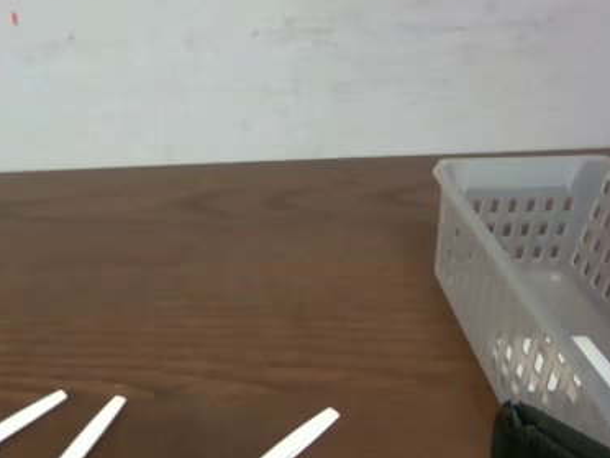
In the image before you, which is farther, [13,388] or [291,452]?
[13,388]

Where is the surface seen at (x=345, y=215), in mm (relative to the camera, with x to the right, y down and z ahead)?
(36, -12, 512)

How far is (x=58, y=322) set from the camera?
361 mm

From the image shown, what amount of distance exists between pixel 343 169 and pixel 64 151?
31.4 cm

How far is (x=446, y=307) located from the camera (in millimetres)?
399

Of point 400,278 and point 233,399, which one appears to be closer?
point 233,399

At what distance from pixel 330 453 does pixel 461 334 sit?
13.8 centimetres

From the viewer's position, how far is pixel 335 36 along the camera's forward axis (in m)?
0.56

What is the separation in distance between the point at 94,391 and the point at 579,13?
0.59m

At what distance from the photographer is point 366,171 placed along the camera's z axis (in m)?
0.60

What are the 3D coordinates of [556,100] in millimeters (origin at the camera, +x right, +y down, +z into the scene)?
(279, -143, 637)

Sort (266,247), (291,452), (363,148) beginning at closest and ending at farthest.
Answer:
(291,452)
(266,247)
(363,148)

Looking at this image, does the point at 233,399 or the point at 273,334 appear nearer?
the point at 233,399

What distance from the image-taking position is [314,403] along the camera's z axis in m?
0.31

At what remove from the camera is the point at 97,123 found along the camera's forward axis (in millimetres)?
564

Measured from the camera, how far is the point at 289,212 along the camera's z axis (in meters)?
0.52

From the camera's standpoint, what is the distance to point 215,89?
56.5cm

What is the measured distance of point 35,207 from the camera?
0.51 meters

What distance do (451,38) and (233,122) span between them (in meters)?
0.24

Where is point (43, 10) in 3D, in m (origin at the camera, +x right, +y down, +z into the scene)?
(-0.256, -0.214, 0.497)

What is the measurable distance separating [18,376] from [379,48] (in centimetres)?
45.8

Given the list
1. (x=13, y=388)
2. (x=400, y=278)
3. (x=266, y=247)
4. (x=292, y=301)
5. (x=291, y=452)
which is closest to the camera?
(x=291, y=452)

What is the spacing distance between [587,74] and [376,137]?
0.774 feet
